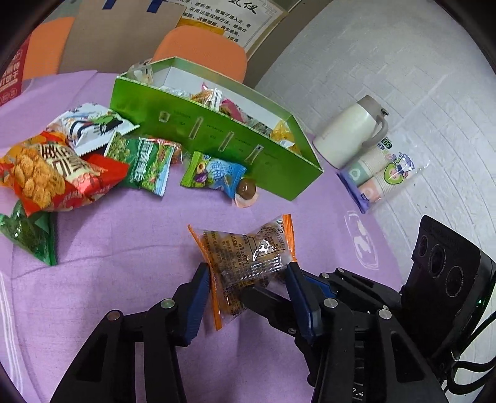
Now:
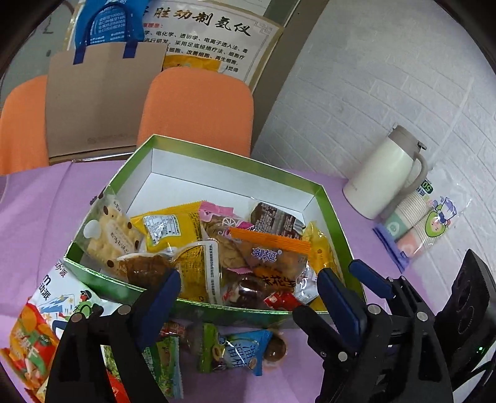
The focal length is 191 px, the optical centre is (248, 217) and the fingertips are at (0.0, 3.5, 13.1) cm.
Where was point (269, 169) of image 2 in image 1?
[252, 93]
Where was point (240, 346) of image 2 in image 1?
[220, 163]
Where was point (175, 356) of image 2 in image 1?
[168, 158]
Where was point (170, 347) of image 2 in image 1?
[166, 151]
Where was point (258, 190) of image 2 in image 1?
[242, 104]
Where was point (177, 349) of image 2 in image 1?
[170, 155]
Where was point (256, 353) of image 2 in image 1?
[232, 174]
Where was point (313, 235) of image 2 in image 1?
[281, 129]
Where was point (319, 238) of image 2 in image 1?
[285, 132]
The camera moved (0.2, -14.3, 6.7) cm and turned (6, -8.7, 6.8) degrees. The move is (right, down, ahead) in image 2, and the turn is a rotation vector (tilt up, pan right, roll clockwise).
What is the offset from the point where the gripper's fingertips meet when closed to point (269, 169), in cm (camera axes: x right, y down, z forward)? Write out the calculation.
Match in image 1: (252, 93)
Lens distortion: too large to triangulate
Estimated depth ~ 27.6 cm
Right of the camera ~ 3.0 cm
Down from the camera ~ -7.2 cm
From the fingertips = (right, down, depth) - fingertips = (3.0, -7.2, 27.6) - (0.0, 3.5, 13.1) = (3.0, -10.7, 14.5) cm
Between the fingers? no
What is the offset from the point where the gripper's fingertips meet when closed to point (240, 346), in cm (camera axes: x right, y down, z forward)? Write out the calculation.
Match in image 1: (220, 163)
Lens distortion: too large to triangulate
Estimated depth ~ 13.5 cm
Right of the camera ~ -0.7 cm
Down from the camera ~ 10.9 cm
From the fingertips = (right, down, depth) - fingertips = (-0.7, 10.9, 13.5) - (0.0, 3.5, 13.1) = (-0.7, 7.4, 0.4) cm
Between the fingers? no
